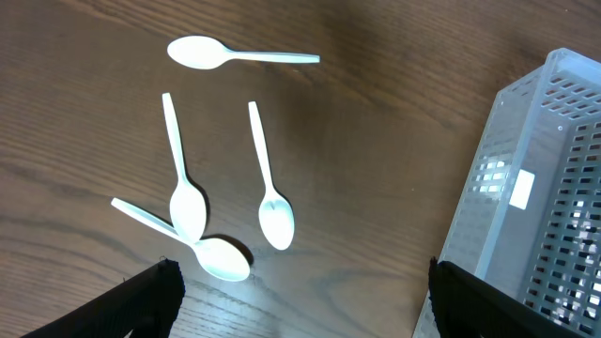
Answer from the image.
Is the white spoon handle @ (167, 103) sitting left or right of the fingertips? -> Left
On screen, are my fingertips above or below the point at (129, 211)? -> Below
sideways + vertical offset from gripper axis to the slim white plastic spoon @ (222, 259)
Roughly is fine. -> Left by 3 in, down by 6 in
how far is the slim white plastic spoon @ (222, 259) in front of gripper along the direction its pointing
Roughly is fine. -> 7 in
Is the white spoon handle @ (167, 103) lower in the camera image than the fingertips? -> No
